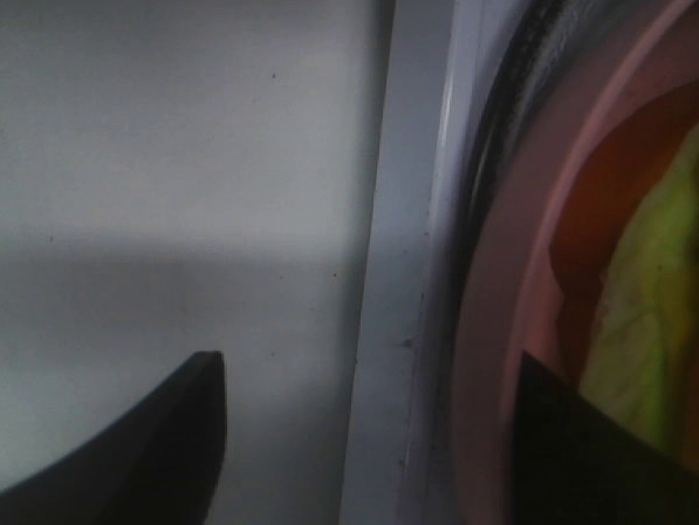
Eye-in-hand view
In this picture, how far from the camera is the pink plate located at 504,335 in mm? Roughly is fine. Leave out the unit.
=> 115
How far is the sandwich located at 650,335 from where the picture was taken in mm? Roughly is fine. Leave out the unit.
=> 137
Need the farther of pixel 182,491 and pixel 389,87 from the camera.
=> pixel 389,87
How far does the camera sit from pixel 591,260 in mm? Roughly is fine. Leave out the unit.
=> 145
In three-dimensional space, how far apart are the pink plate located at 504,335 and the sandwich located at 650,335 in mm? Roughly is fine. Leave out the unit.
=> 45
